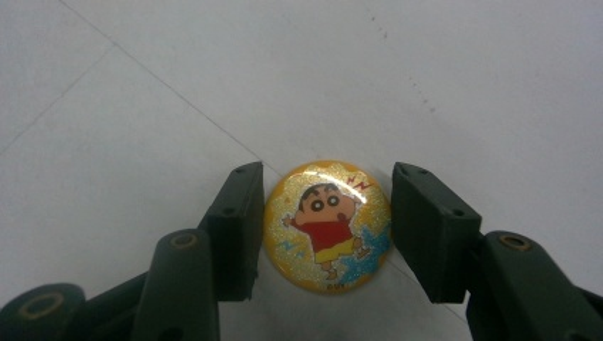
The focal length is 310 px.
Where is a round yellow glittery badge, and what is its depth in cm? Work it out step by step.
Position in the image: (327, 218)
Endpoints: (327, 161), (327, 291)
Span in the image = 291 - 161 = 130 px
Actual span ~ 3.7 cm
Depth = focal length * actual span / span in the image = 310 * 3.7 / 130 = 8.8 cm
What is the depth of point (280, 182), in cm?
9.2
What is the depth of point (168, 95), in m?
0.119
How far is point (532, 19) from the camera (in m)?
0.127
